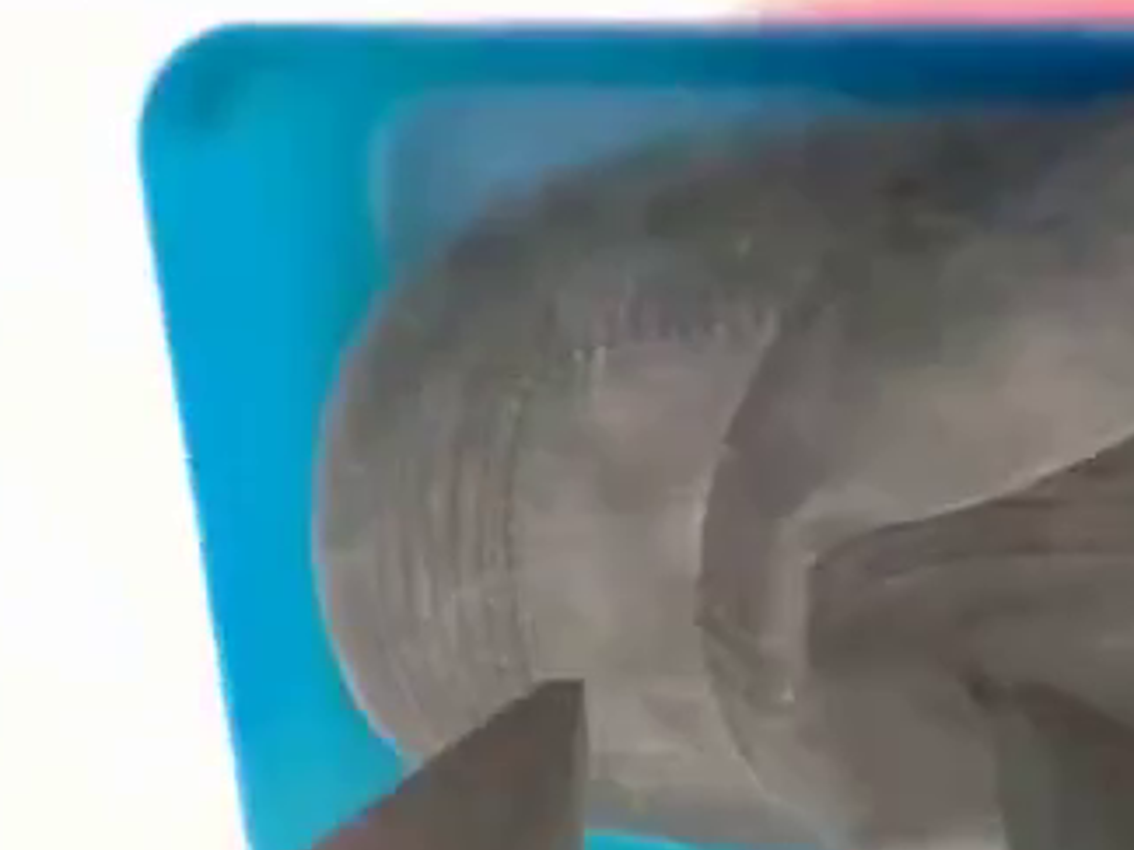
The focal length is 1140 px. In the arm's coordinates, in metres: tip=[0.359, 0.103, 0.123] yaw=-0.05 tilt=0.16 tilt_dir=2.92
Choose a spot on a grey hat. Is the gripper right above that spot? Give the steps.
Grey hat: at (810, 529)
Spot straight below the gripper: (837, 486)
Error right in the image ≈ -0.004 m
Error up in the image ≈ -0.007 m
Image right, in the arm's axes = (cos(yaw), sin(yaw)) = (cos(-0.05), sin(-0.05)) = (0.999, -0.050)
Image up, in the arm's axes = (-sin(yaw), cos(yaw)) = (0.050, 0.999)
Move = error right × image right + error up × image up = -0.004 × (0.999, -0.050) + (-0.007) × (0.050, 0.999) = (-0.004, -0.007) m
New position = tip + move = (0.359, 0.103) + (-0.004, -0.007) = (0.355, 0.096) m
Distance to move = √((-0.004)² + (-0.007)²) = 0.008 m
Lined up (within 0.02 m)? 0.008 < 0.02, so yes
